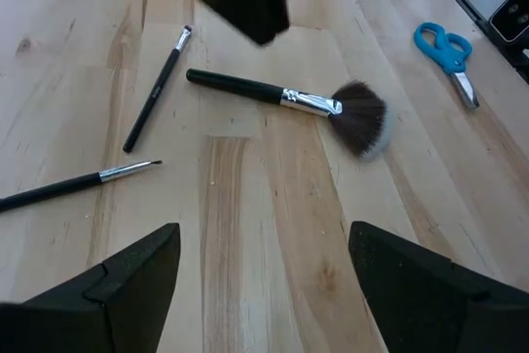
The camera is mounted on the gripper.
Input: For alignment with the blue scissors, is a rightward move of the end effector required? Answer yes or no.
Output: Yes.
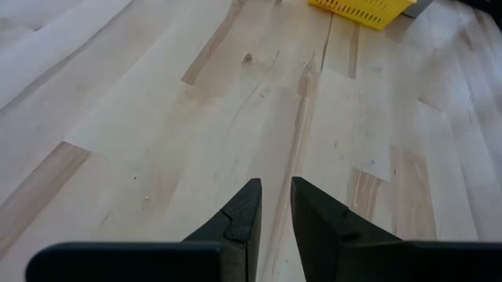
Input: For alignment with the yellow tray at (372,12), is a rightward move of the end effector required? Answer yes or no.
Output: Yes.
